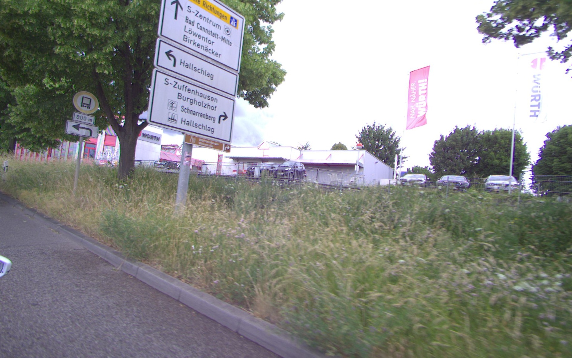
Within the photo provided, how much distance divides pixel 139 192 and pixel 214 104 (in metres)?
4.10

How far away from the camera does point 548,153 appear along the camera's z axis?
33766 mm

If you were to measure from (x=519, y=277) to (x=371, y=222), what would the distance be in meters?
2.65

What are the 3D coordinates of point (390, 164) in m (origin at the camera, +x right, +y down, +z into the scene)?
(19.46, -4.12, 55.48)

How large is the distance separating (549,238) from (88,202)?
381 inches

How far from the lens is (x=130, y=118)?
32.7ft

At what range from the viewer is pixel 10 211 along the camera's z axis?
7540mm

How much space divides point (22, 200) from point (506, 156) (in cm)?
5553

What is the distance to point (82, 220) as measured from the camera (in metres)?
5.90

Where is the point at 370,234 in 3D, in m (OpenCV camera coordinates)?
(1.65, 0.90, 5.88)

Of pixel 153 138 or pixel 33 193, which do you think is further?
pixel 153 138

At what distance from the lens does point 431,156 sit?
5279 cm

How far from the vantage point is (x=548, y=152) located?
1322 inches

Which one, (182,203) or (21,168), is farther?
(21,168)

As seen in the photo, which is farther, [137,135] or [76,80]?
[137,135]

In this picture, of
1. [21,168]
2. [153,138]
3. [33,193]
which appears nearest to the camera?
[33,193]

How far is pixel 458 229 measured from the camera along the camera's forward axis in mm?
6026

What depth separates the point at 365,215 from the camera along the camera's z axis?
21.9 ft

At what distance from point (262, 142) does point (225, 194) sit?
38.9m

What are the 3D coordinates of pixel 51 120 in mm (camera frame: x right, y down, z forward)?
(-7893, -2159, 9850)

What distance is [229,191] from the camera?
358 inches

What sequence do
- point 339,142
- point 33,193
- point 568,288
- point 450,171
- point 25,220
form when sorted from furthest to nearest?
point 339,142 > point 450,171 > point 33,193 > point 25,220 > point 568,288

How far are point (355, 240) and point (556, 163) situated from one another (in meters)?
39.4
